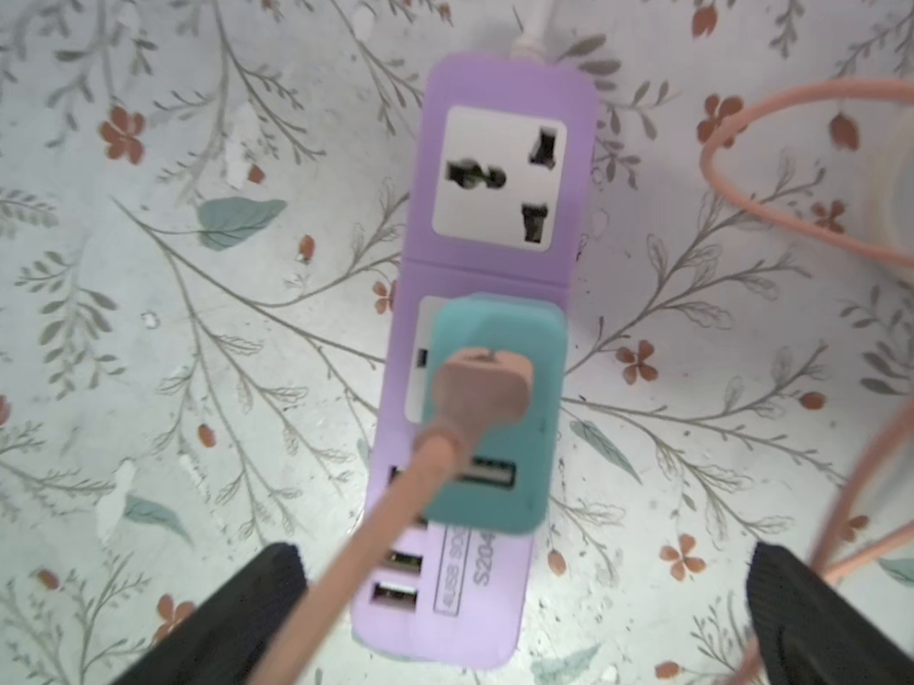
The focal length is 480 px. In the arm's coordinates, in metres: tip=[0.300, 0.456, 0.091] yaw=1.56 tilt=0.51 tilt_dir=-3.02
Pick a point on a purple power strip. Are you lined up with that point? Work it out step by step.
Purple power strip: at (498, 83)
Going straight down, the gripper lands at: (544, 469)
Gap right in the picture ≈ -0.010 m
Gap up in the picture ≈ 0.105 m
Picture right, in the arm's axes = (cos(yaw), sin(yaw)) = (cos(1.56), sin(1.56)) = (0.011, 1.000)
Picture up, in the arm's axes = (-sin(yaw), cos(yaw)) = (-1.000, 0.011)
Move = gap right · picture right + gap up · picture up = -0.010 · (0.011, 1.000) + 0.105 · (-1.000, 0.011) = (-0.105, -0.009) m
New position = tip + move = (0.300, 0.456) + (-0.105, -0.009) = (0.195, 0.447) m
Length of the move = √((-0.105)² + (-0.009)²) = 0.105 m
Lined up (within 0.02 m)? 0.105 ≥ 0.02, so no
